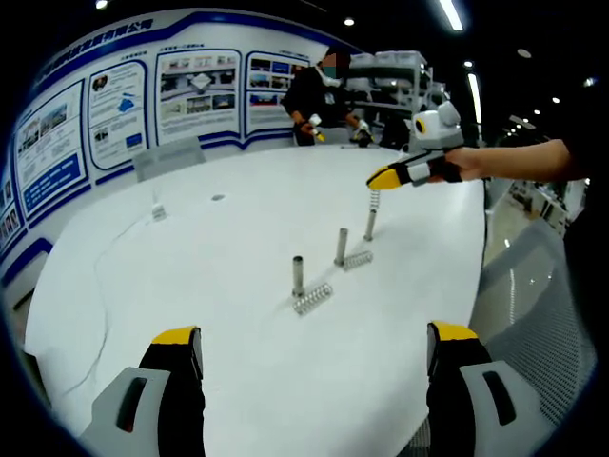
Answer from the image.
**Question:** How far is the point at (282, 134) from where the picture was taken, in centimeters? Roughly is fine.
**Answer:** The camera is 240 cm from the point at (282, 134).

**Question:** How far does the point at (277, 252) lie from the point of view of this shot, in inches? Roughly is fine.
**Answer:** 13 in, roughly.

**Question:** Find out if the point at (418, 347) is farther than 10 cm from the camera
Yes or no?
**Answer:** yes

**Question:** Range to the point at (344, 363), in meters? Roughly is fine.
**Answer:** 0.17 m, roughly.

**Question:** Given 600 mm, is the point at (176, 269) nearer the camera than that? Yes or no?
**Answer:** yes

